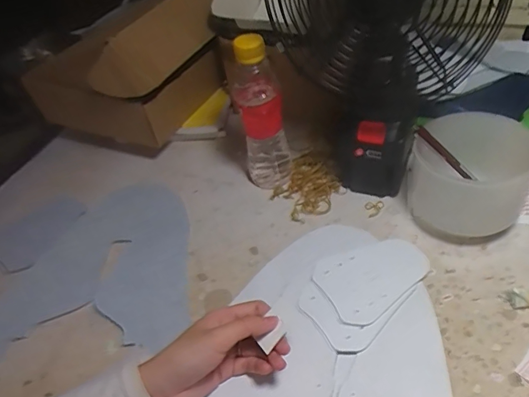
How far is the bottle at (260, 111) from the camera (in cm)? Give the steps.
Edges: (243, 34), (275, 187)
True size ~ 18.8 cm
Apparent size = sqrt((275 - 243)**2 + (187 - 34)**2) = 156 px
Focal length ~ 430 px
Depth = focal length * true size / apparent size = 430 * 18.8 / 156 = 51.8 cm
